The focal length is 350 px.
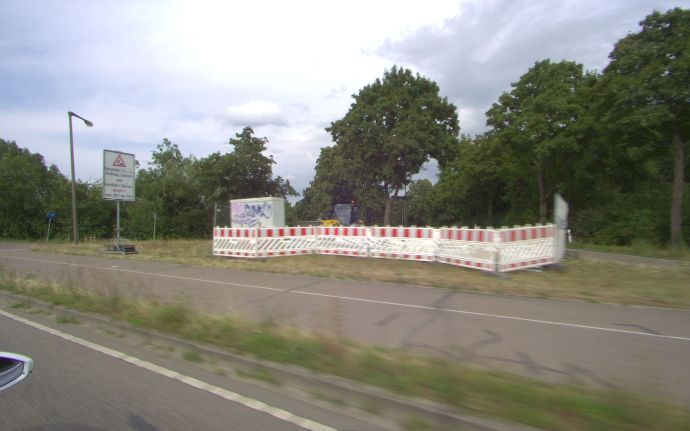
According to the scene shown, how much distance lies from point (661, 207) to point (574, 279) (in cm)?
1670

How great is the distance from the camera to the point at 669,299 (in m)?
5.86

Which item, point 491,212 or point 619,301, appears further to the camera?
point 491,212

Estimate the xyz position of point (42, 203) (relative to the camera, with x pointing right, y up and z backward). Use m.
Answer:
(-29.88, 1.81, -34.77)

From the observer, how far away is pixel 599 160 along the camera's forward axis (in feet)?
80.3

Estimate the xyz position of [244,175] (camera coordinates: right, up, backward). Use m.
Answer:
(-8.85, 3.92, -31.02)

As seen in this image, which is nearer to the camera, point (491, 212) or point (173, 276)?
point (173, 276)

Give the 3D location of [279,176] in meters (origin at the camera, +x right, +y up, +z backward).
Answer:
(-6.91, 4.60, -36.73)

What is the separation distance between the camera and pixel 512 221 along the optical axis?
35433mm

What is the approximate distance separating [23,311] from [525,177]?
131 feet

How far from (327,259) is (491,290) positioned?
237 inches

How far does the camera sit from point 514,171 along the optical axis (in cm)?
3660

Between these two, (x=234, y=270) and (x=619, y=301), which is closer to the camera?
(x=619, y=301)

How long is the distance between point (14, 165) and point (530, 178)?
170 feet

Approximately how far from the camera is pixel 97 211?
33.7 meters

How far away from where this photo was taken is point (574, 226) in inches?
1010

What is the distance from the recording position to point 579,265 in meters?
11.1

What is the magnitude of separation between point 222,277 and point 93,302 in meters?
3.37

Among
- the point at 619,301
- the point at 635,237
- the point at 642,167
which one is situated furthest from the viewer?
the point at 642,167

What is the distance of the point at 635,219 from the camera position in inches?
760

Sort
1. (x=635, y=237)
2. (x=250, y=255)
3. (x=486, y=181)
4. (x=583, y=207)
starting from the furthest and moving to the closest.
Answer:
(x=486, y=181) > (x=583, y=207) > (x=635, y=237) > (x=250, y=255)

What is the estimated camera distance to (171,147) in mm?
51261

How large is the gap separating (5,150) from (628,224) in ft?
180
